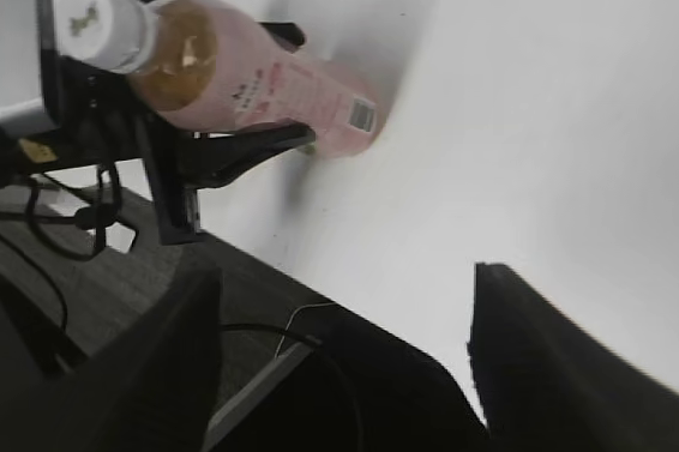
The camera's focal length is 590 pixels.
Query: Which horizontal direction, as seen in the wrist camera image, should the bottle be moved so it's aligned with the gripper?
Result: right
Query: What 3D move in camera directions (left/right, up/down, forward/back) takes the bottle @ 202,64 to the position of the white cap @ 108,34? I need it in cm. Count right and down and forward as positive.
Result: [-2.2, -0.3, -3.1]
